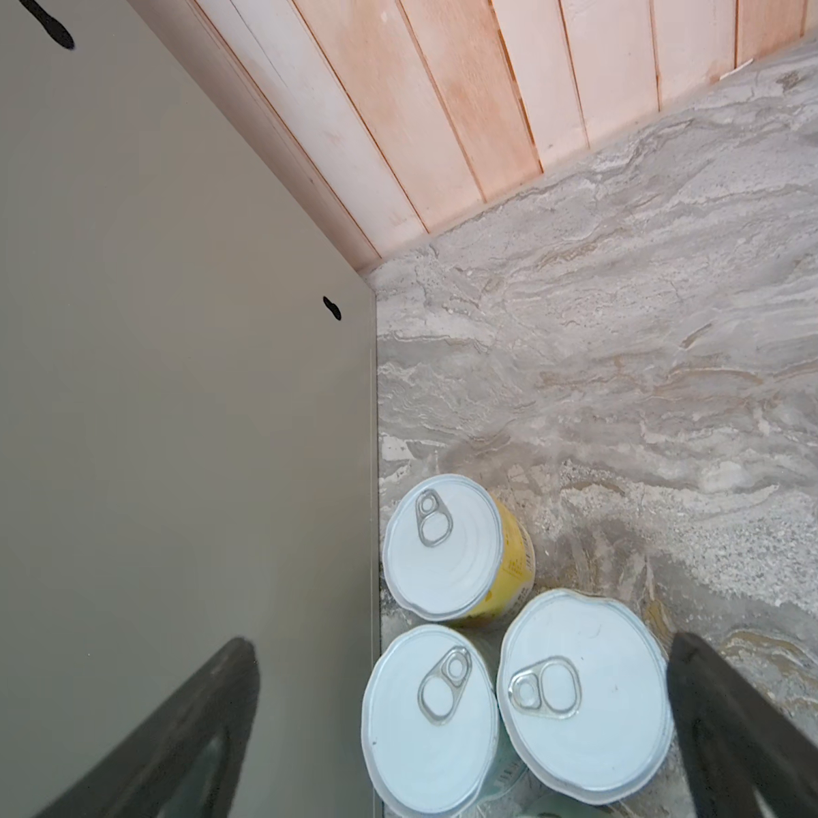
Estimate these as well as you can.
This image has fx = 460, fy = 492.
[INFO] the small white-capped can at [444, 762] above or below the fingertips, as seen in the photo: below
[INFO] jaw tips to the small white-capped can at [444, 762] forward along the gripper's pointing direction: 5.5 centimeters
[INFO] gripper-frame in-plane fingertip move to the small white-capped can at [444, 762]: left 0.3 centimeters, down 14.4 centimeters
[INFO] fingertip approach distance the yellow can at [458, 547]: 13.0 centimeters
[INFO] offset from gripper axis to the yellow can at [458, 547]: right 0.4 centimeters, down 9.3 centimeters
